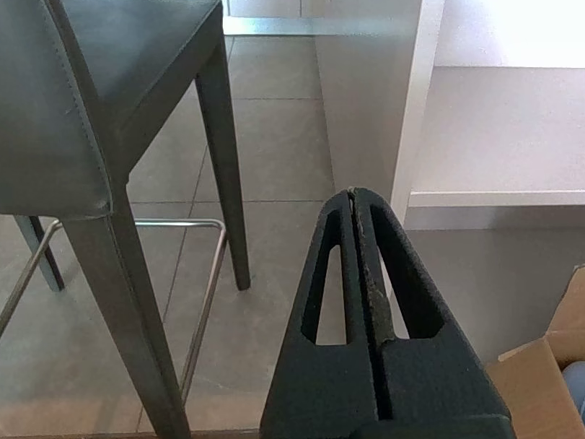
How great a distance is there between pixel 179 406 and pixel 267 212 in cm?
70.3

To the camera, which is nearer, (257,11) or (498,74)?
(498,74)

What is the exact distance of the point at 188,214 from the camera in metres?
1.20

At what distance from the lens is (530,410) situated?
1.871ft

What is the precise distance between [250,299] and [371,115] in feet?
1.73

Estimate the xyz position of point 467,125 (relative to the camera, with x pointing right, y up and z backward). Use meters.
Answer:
(0.221, 0.118, -0.569)

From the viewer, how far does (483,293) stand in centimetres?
81.0

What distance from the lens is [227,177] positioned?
799mm

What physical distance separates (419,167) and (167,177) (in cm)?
96.7

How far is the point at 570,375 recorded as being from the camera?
0.62m

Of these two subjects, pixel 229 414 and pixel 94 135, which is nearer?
pixel 94 135

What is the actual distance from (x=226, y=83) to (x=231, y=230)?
287 millimetres

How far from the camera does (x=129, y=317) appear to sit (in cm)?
41.5

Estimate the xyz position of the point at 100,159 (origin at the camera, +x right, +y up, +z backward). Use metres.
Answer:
(-0.130, 0.041, -0.322)

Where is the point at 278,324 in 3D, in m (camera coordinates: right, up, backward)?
(-0.027, -0.208, -0.924)

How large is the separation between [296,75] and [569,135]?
1.40 metres

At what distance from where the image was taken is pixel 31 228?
885 mm

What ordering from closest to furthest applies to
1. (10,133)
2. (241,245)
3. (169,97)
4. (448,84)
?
1. (10,133)
2. (169,97)
3. (448,84)
4. (241,245)

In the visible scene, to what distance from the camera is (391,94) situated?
456 millimetres

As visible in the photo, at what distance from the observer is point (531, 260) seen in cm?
87.0

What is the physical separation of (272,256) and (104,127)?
76.4cm

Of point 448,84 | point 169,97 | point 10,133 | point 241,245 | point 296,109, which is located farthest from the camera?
point 296,109

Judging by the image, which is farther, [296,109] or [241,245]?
[296,109]
